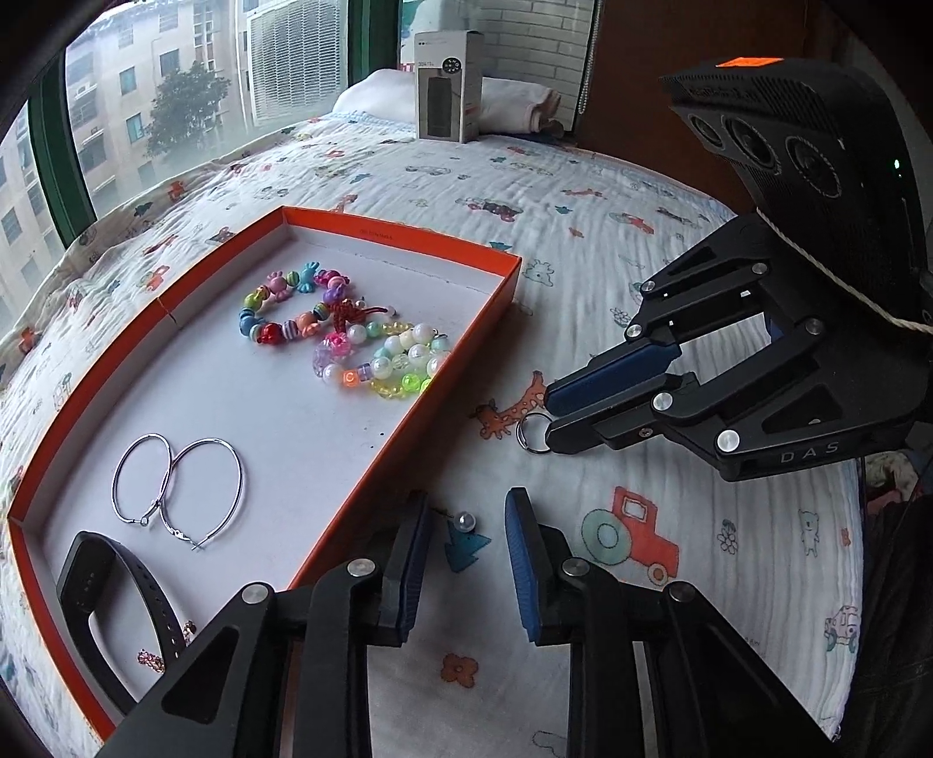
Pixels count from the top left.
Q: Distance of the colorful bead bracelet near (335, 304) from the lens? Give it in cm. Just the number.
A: 17.2
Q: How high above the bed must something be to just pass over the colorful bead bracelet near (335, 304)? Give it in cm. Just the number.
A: 1.8
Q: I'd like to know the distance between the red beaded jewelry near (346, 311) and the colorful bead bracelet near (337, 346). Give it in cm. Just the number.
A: 2.1
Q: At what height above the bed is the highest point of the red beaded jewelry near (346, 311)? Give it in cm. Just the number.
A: 1.6
